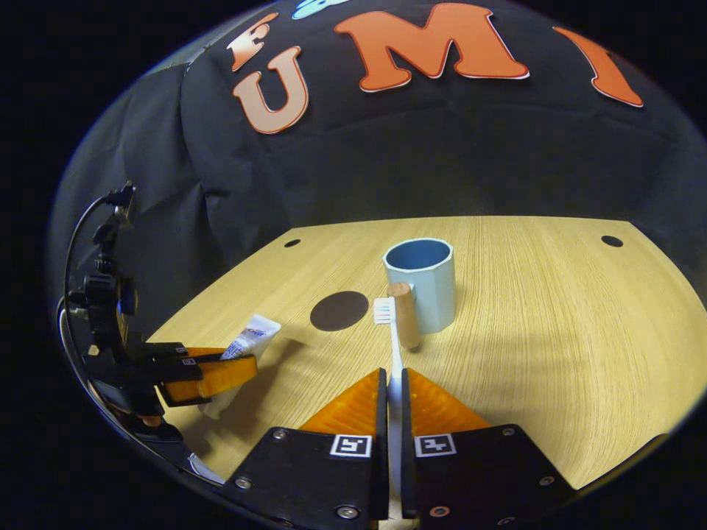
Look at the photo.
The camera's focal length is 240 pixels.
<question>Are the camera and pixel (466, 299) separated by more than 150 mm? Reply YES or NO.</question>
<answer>YES.</answer>
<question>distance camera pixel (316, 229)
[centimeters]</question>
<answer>Measured from the camera, pixel (316, 229) is 80.3 cm away.</answer>
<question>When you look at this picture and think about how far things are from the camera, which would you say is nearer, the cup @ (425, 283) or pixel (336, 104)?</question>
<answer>For the cup @ (425, 283) versus pixel (336, 104), closer to the camera is the cup @ (425, 283).</answer>
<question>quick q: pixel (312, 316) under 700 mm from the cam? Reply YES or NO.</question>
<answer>YES.</answer>
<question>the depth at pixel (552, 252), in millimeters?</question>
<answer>Looking through the camera, pixel (552, 252) is about 322 mm away.</answer>
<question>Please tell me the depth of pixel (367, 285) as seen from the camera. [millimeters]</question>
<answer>Pixel (367, 285) is at a depth of 403 mm.</answer>
